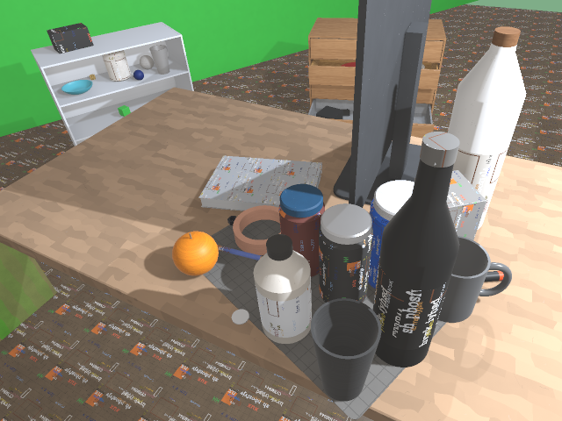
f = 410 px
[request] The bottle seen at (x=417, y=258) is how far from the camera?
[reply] 38.6 cm
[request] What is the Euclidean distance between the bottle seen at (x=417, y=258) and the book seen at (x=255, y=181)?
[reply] 44.7 cm
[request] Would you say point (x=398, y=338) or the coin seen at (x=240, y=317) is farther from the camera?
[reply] the coin seen at (x=240, y=317)
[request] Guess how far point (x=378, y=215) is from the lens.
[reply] 52.0 cm
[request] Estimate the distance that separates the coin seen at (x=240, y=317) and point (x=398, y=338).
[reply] 22.0 cm
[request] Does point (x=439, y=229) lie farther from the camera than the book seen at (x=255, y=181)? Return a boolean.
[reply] false
